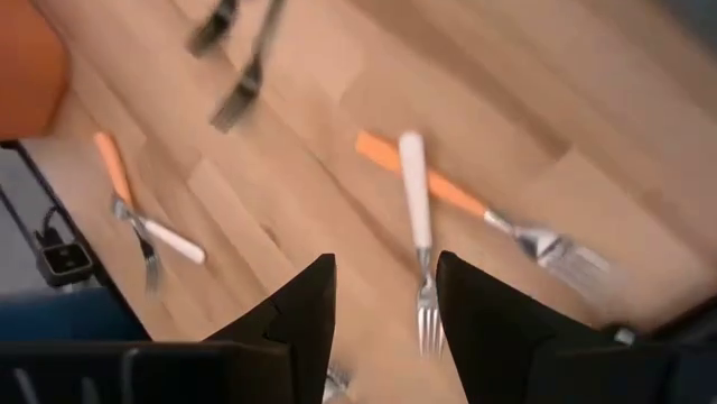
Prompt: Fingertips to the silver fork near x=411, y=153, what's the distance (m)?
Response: 0.164

